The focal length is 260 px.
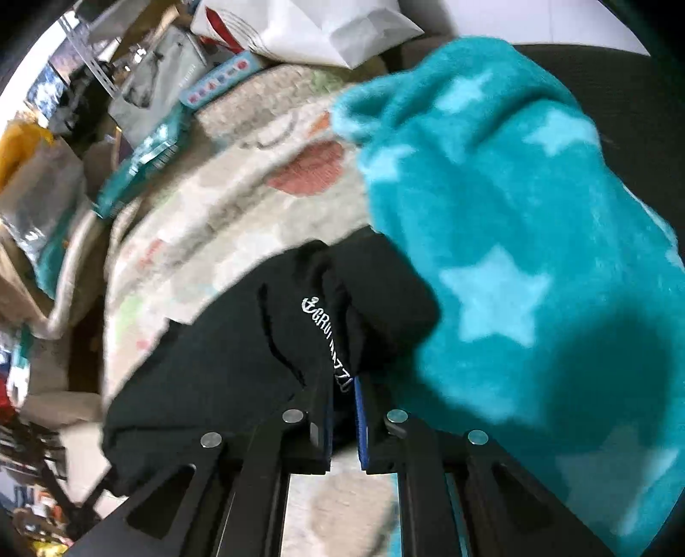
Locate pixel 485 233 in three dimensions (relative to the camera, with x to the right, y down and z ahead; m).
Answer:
(0.073, -0.030, 0.114)

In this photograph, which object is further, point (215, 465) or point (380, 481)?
point (380, 481)

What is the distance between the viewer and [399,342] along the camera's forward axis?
0.123 m

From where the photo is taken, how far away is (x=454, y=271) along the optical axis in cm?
12.1

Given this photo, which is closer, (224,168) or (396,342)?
(396,342)

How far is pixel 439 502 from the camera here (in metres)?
0.042

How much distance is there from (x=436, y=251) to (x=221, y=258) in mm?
266

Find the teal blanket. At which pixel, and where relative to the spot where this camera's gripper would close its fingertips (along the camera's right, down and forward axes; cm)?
(513,256), offset (8.0, -5.4, -2.6)

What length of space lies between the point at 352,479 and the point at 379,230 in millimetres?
181

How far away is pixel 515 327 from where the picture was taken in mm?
96

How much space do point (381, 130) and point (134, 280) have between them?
0.443 m

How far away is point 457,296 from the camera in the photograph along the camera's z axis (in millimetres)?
119

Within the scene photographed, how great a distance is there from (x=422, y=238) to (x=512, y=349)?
73 mm

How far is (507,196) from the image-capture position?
4.33 inches

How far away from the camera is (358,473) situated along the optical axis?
0.167 meters

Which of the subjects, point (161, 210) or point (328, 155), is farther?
point (161, 210)

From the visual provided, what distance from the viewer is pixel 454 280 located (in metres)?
0.121

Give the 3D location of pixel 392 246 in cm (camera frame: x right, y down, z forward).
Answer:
(3.0, -2.7, 14.6)
